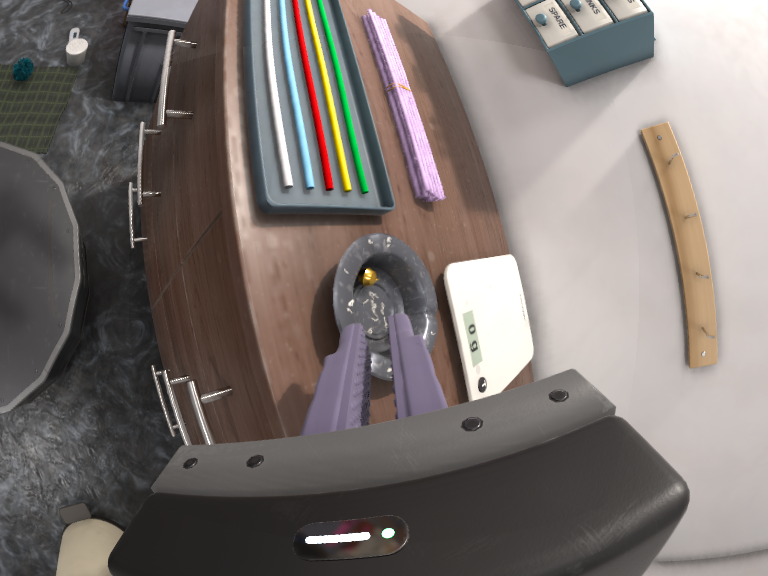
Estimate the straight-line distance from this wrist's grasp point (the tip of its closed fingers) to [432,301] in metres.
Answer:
0.116

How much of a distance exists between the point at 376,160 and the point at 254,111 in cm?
12.9

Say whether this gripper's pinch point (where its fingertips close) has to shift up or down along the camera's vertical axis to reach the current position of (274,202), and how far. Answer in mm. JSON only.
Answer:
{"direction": "up", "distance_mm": 84}

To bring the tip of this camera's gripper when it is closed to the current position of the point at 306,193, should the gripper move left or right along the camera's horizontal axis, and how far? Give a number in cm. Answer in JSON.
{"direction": "left", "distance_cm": 5.7}

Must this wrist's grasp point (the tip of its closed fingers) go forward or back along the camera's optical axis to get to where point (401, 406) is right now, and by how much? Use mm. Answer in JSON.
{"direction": "back", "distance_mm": 89}

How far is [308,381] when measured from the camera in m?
0.213

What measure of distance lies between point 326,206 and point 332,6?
30.9cm

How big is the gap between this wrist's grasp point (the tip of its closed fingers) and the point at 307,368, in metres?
0.065

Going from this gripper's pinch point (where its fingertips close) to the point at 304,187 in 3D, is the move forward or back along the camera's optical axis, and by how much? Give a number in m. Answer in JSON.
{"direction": "forward", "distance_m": 0.054}

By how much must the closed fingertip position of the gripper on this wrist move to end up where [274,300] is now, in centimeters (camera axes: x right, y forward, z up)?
(-7.0, 2.4, 2.0)

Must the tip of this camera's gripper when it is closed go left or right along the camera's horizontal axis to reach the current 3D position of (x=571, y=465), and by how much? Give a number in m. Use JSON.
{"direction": "right", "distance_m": 0.034}

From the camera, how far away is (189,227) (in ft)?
1.041

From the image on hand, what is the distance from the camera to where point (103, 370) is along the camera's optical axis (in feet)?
2.036

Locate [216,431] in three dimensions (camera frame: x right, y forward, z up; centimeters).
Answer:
(-23.3, 38.1, -20.0)

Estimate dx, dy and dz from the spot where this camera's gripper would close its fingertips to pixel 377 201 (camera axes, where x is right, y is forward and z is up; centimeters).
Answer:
(-0.3, 11.1, 10.9)

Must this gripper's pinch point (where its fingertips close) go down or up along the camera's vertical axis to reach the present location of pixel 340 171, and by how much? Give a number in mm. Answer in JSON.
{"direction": "up", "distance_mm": 128}

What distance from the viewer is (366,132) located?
0.297 m

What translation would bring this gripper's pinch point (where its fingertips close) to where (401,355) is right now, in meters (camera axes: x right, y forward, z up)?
(0.010, -0.057, 0.002)

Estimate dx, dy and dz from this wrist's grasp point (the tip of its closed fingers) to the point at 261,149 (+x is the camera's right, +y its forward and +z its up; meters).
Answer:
(-0.080, 0.013, 0.123)

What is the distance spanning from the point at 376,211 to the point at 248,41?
0.192 m
